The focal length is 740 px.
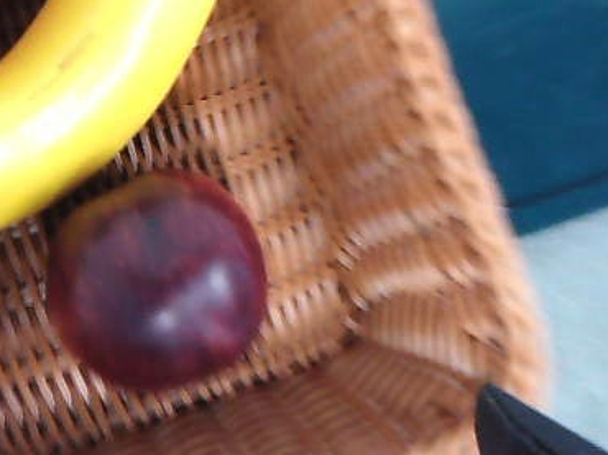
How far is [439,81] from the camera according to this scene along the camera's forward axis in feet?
0.69

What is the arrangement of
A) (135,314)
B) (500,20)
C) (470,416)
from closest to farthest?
(135,314)
(470,416)
(500,20)

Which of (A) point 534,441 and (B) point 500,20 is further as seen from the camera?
(B) point 500,20

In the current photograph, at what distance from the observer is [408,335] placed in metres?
0.23

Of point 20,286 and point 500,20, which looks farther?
point 500,20

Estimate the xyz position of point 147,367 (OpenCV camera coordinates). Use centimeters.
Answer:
(-3.8, 3.4, 18.0)

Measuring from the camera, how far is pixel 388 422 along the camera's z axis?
0.21 metres

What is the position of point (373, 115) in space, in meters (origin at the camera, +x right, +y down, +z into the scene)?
(0.020, -0.033, 0.223)

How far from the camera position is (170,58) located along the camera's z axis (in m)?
0.20

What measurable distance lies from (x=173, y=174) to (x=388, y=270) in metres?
0.08

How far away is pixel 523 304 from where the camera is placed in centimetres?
20.5

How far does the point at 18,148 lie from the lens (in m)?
0.19

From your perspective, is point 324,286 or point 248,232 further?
point 324,286

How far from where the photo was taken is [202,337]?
18.1 centimetres

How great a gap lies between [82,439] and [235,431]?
5.0 cm

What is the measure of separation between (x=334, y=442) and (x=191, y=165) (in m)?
0.10

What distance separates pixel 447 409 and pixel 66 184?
0.398 feet

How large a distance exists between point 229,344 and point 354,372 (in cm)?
6.1

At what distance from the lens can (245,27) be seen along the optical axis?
0.833 ft

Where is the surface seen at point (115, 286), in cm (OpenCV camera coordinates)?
(-4.5, 1.4, 17.7)

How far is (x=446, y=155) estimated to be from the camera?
208 millimetres

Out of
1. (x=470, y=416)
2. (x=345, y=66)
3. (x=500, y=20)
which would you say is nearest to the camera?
(x=470, y=416)

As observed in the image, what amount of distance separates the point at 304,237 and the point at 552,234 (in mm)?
94
